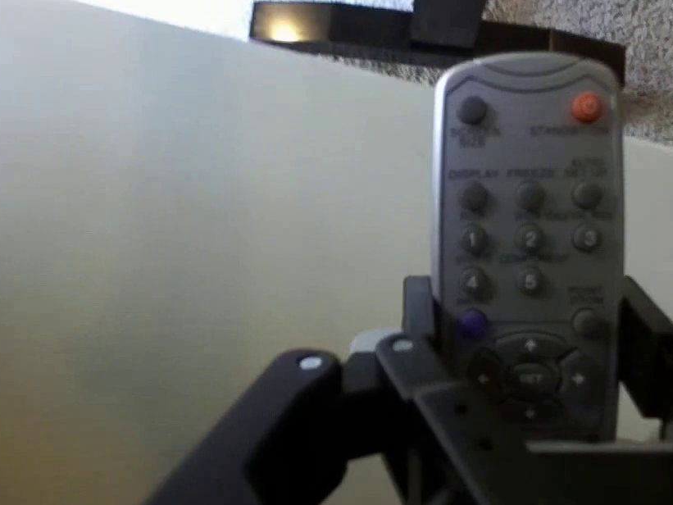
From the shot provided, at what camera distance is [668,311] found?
0.250 metres

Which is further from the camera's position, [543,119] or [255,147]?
[255,147]

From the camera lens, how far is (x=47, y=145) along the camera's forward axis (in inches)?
11.42

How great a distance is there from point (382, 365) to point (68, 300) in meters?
0.199

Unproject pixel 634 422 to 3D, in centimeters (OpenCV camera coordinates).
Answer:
(12.5, 7.2, 24.1)

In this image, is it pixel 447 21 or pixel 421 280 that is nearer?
pixel 421 280

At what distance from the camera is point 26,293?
277 mm

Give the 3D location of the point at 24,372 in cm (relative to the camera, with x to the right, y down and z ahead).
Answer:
(-12.9, 5.0, 27.0)

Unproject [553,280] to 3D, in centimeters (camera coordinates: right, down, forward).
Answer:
(5.3, 0.7, 14.1)

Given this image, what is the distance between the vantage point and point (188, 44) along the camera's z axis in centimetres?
29.6

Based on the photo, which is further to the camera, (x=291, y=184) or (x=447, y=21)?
(x=447, y=21)

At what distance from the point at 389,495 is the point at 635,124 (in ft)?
3.327

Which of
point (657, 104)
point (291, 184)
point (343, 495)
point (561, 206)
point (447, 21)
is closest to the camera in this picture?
point (561, 206)

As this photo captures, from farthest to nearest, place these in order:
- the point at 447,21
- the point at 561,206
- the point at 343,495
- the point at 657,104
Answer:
the point at 657,104
the point at 447,21
the point at 343,495
the point at 561,206

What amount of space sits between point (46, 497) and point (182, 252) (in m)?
0.111

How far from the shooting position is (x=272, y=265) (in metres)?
0.271

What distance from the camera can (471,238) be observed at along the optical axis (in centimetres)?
14.2

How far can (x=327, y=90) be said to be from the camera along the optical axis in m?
0.286

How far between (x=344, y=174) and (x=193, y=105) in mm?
78

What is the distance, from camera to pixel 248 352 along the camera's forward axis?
26.4cm

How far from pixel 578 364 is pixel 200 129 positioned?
0.207m

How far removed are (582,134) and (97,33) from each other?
246 millimetres

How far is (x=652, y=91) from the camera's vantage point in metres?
1.055
